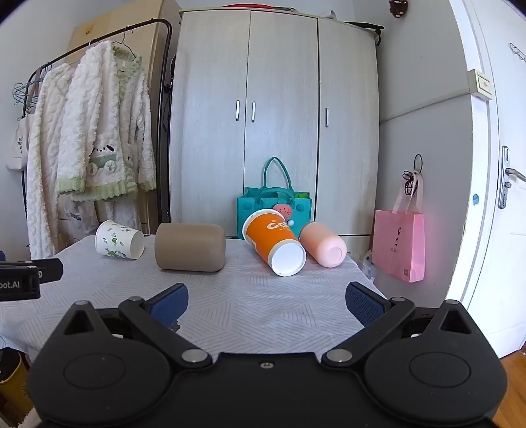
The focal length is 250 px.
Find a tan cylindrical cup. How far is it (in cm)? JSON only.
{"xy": [183, 247], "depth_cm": 35.0}
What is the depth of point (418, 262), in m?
0.78
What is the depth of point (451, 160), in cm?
63.1
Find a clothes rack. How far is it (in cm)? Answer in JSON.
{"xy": [159, 156], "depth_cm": 112.7}
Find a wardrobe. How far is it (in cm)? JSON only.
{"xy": [265, 84], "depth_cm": 100.3}
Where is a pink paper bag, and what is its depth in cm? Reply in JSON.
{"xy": [398, 243], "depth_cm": 88.4}
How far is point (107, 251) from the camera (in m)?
0.38
